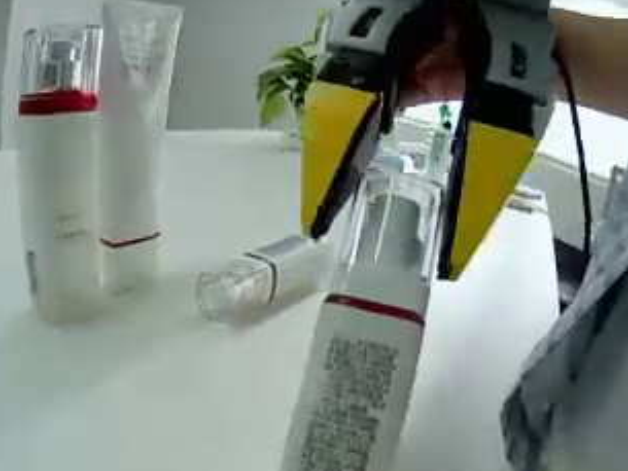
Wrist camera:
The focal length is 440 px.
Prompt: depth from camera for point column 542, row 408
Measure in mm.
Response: Looks like 143mm.

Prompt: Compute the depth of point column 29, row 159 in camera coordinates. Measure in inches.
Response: That's 7.5in.

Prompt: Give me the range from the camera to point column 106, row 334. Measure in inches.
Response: About 8.4in.

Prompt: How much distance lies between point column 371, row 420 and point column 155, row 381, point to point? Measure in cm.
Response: I'd say 12.9cm.

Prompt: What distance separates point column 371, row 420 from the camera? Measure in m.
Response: That's 0.092m.

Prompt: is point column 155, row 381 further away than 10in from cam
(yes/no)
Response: No.

